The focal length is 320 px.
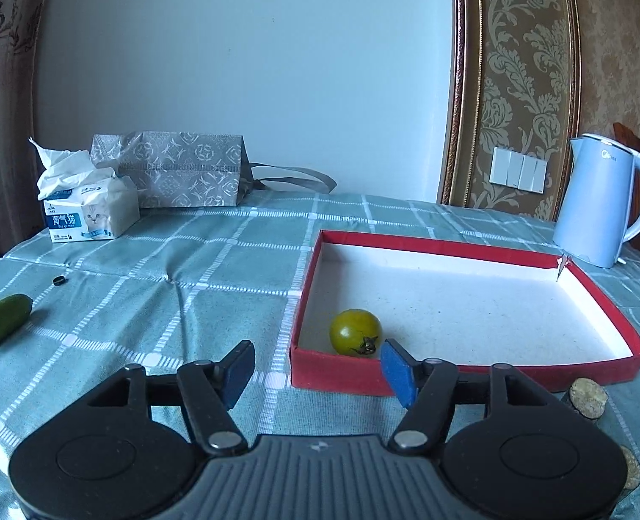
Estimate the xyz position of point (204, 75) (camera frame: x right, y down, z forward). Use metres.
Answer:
(-0.281, -0.455, 0.645)

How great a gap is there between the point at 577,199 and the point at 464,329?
430 millimetres

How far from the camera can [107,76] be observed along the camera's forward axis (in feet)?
2.08

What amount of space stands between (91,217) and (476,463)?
0.46 meters

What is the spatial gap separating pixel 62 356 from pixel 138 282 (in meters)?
0.12

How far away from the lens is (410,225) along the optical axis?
0.47 m

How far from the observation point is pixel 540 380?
0.517ft

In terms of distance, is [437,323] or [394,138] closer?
[437,323]

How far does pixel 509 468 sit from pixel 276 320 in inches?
8.48

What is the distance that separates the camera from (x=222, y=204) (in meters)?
0.47

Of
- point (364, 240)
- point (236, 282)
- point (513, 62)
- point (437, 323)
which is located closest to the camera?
point (437, 323)

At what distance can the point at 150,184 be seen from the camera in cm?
45.9

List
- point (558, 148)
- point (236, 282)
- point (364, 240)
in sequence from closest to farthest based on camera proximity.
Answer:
point (236, 282) < point (364, 240) < point (558, 148)

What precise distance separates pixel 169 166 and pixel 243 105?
0.31 m

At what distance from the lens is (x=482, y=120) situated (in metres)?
0.61

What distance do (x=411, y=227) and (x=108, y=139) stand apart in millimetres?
531

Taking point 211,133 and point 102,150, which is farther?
point 211,133

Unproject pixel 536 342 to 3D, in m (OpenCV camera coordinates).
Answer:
(0.190, 0.071, 0.224)

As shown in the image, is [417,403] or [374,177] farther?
[374,177]

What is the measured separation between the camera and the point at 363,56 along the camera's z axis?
606mm

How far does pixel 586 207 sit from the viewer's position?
410 millimetres

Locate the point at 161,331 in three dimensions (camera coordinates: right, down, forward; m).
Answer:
(-0.123, 0.054, 0.219)

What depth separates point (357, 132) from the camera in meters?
0.68
